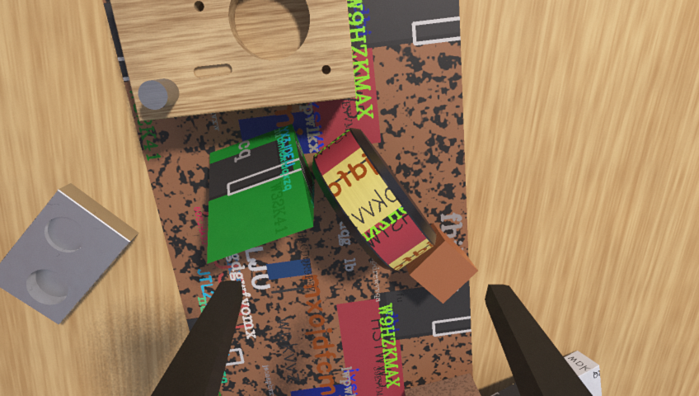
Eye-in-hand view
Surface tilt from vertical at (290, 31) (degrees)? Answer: 90
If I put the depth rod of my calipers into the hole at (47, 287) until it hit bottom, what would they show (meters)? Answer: 0.01
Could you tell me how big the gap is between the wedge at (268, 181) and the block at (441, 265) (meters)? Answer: 0.08
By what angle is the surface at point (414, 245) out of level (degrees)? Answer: 33
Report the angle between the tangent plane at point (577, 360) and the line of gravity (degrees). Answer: 0
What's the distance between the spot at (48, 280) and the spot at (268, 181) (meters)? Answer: 0.18
